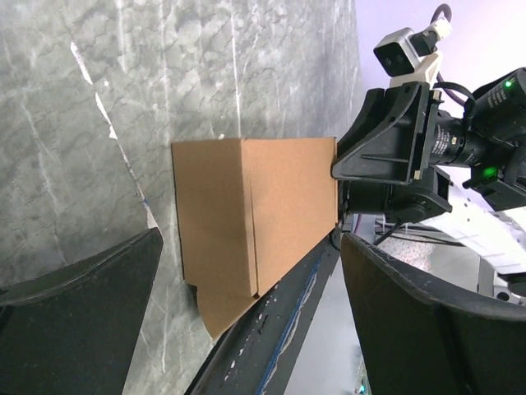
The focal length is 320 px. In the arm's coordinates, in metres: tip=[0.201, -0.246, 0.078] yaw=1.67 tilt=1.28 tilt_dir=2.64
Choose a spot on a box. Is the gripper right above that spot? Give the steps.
Box: pixel (256, 199)
Going straight down, the gripper lands at: (145, 231)
Offset right in the picture ≈ 0.033 m
Offset up in the picture ≈ 0.019 m
Picture right, in the arm's axes = (cos(yaw), sin(yaw)) = (cos(1.67), sin(1.67)) = (-0.099, 0.995)
Picture up, in the arm's axes = (-sin(yaw), cos(yaw)) = (-0.995, -0.099)
Move = offset right × picture right + offset up × picture up = 0.033 × (-0.099, 0.995) + 0.019 × (-0.995, -0.099) = (-0.022, 0.031) m
Goal = tip + move = (0.201, -0.246) + (-0.022, 0.031) = (0.179, -0.215) m
Distance to move = √((-0.022)² + 0.031²) = 0.038 m
Lined up (within 0.02 m)? 0.038 ≥ 0.02, so no
